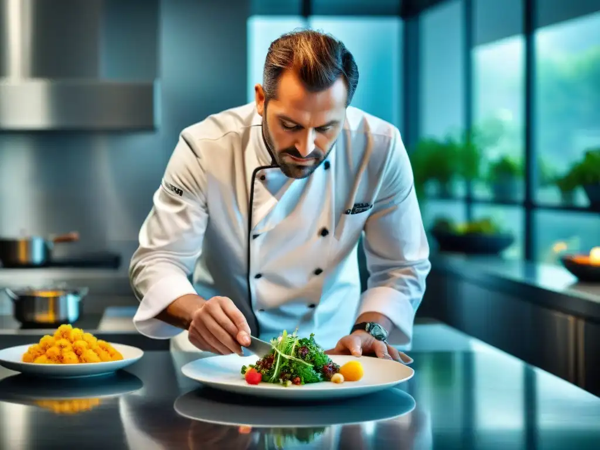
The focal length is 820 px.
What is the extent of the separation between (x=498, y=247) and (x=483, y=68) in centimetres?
169

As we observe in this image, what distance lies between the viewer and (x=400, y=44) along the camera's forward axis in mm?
6625

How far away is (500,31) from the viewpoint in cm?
496

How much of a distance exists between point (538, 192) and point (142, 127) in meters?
2.12

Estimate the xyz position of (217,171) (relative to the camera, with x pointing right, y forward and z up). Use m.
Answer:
(-0.21, 2.12, 0.14)

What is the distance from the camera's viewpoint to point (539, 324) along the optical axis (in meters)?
3.02

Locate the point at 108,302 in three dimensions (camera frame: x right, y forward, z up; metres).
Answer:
(-0.77, 3.32, -0.31)

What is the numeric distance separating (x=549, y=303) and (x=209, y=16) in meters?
2.15

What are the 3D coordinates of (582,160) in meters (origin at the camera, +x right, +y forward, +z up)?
(1.14, 3.32, 0.26)

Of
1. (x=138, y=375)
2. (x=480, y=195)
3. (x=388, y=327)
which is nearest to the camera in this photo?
(x=138, y=375)

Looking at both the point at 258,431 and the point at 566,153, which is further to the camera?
the point at 566,153

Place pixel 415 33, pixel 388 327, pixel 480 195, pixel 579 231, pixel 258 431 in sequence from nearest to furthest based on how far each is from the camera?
pixel 258 431, pixel 388 327, pixel 579 231, pixel 480 195, pixel 415 33

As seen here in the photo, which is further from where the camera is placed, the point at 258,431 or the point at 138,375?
the point at 138,375

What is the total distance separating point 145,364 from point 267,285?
1.63ft

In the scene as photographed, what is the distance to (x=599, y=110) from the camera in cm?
398

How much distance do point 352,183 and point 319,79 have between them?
0.49 metres

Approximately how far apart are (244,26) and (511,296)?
1.82 metres

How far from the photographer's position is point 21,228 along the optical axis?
165 inches

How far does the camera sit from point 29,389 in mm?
1521

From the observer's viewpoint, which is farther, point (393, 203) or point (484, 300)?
point (484, 300)

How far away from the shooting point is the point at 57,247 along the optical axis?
4066 mm

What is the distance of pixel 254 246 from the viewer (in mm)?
2135

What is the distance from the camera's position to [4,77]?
3994 millimetres
